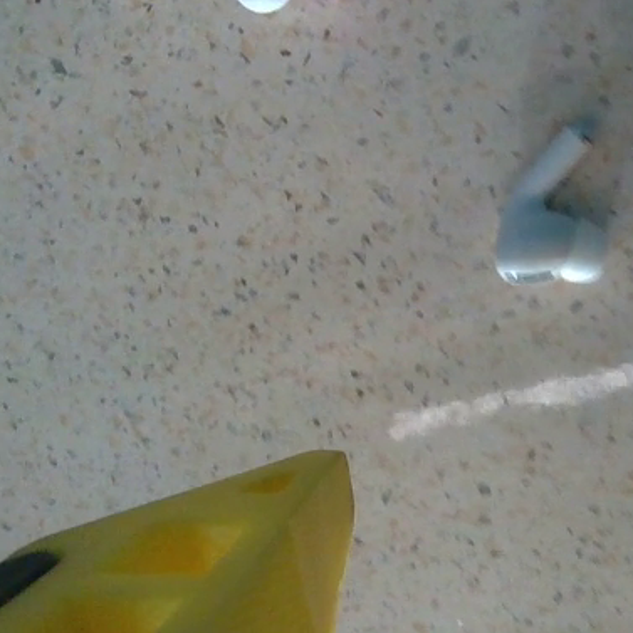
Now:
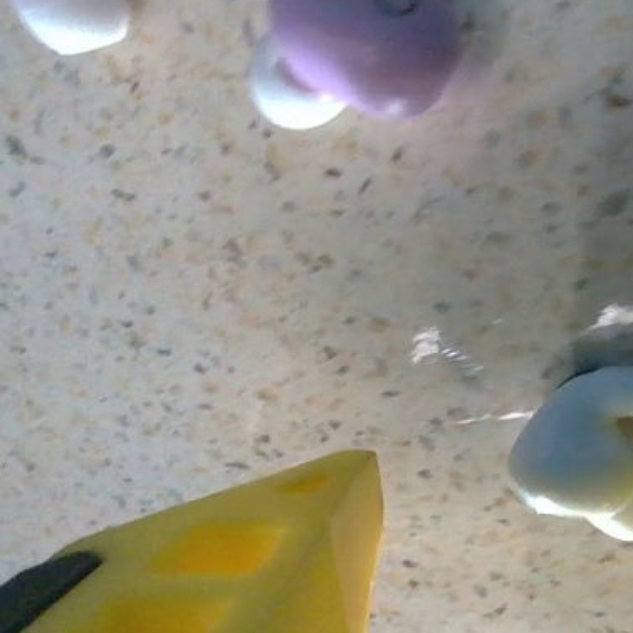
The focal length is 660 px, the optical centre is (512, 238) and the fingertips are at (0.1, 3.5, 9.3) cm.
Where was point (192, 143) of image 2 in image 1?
[188, 45]
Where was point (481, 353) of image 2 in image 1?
[392, 173]
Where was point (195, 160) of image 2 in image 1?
[191, 57]
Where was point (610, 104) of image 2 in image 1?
out of view
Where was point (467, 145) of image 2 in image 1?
[369, 20]
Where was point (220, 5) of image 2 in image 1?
out of view
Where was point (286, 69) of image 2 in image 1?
out of view
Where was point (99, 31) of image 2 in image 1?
out of view
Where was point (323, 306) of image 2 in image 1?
[282, 157]
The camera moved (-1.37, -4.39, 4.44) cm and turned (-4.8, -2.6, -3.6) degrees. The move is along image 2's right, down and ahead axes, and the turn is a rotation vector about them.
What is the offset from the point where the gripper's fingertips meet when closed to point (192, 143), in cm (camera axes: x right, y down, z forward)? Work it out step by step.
In image 1: (188, 45)
Lens distortion: small
With the camera's turn undone = (188, 45) rotated by (4.8, 2.6, 3.6) degrees = (230, -31)
Disparity in y = -31 - 143 = -174 px
Pixels from centre = -31 - 238 = -269 px
Depth = (focal length × move down - pixels from centre × move ahead) / disparity = (660 × (-4.39) - (-269) × 4.44) / (-174) = (-2897.4 - (-1194.36)) / (-174) = -1703.04 / (-174) = 9.8 cm
Right of the camera = (x - centre x) × depth / focal length = (192 - 512) × 9.8 / 660 = -4.8 cm
Down from the camera = (y - centre y) × depth / focal length = (143 - 238) × 9.8 / 660 = -1.4 cm
Offset = (right, down, depth) - fingertips = (-4.8, -1.4, 9.8) - (0.1, 3.5, 9.3) = (-4.9, -4.9, 0.5) cm
Between the fingers? no
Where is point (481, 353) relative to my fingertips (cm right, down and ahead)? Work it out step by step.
In image 1: (392, 173)
Lens distortion: small
With the camera's turn undone = (392, 173) rotated by (4.8, 2.6, 3.6) degrees = (427, 111)
Disparity in y = 111 - 353 = -242 px
Pixels from centre = 111 - 238 = -127 px
Depth = (focal length × move down - pixels from centre × move ahead) / disparity = (660 × (-4.39) - (-127) × 4.44) / (-242) = (-2897.4 - (-563.88)) / (-242) = -2333.52 / (-242) = 9.6 cm
Right of the camera = (x - centre x) × depth / focal length = (481 - 512) × 9.6 / 660 = -0.5 cm
Down from the camera = (y - centre y) × depth / focal length = (353 - 238) × 9.6 / 660 = 1.7 cm
Offset = (right, down, depth) - fingertips = (-0.5, 1.7, 9.6) - (0.1, 3.5, 9.3) = (-0.6, -1.8, 0.3) cm
Between the fingers? maybe
